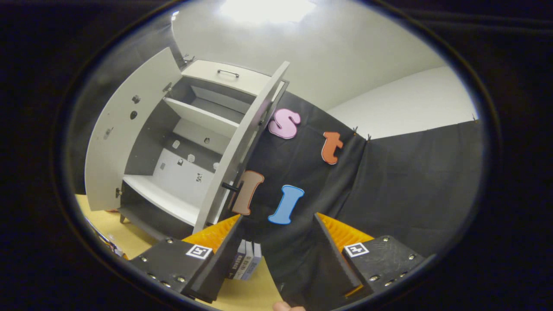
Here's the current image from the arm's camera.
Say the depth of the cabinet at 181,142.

60.9 cm

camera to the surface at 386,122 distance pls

103.9 cm

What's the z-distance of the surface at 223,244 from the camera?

8.4 cm

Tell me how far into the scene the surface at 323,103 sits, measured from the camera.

222.6 cm

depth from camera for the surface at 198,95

66.3 cm

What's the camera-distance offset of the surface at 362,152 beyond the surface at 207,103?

36.6 cm

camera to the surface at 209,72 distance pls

47.7 cm

